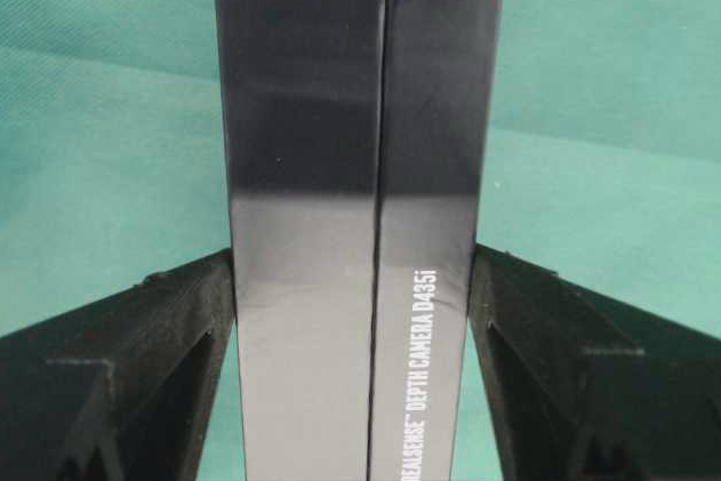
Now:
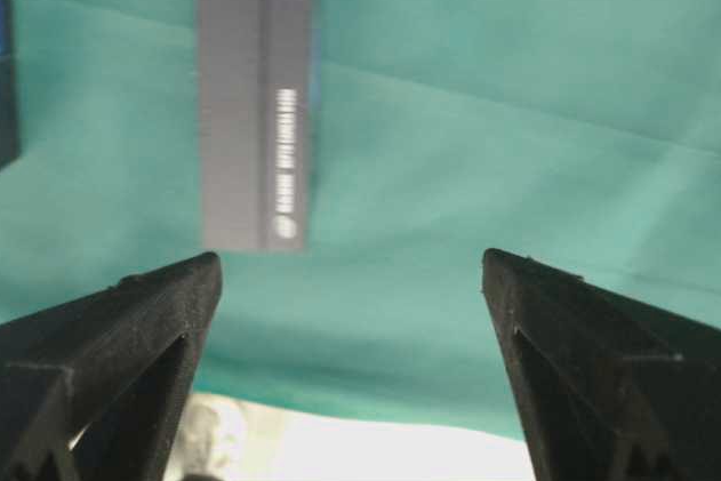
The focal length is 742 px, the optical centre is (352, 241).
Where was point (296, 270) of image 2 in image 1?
hidden
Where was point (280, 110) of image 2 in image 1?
hidden
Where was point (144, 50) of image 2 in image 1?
[160, 120]
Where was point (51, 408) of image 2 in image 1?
on the gripper
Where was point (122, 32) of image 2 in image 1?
[124, 94]
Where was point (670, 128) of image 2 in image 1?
out of view
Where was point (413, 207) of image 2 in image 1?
hidden
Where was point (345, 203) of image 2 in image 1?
hidden
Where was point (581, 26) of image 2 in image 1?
out of view
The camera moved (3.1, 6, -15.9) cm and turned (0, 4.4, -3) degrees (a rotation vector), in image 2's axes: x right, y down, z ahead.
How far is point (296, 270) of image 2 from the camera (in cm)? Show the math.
Same point in image 1: hidden, so can't triangulate
Depth by eye: about 47.4 cm
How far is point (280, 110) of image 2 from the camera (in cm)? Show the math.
Same point in image 1: hidden, so can't triangulate
Depth by eye: about 34.3 cm
